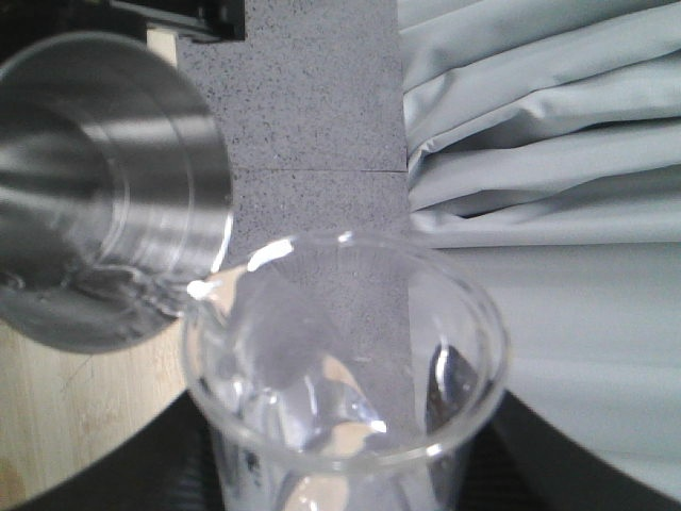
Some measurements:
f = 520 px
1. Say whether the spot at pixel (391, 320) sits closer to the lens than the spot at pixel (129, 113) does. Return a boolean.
false
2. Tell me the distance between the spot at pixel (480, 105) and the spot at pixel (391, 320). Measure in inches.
around 17.2 inches
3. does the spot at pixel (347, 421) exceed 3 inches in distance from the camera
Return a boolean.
true
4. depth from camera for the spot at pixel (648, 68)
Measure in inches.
around 17.0 inches
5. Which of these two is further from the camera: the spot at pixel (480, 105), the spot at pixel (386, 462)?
the spot at pixel (480, 105)
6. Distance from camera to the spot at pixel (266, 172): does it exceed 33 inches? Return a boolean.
false
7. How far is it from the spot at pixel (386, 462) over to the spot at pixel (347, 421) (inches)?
around 1.7 inches
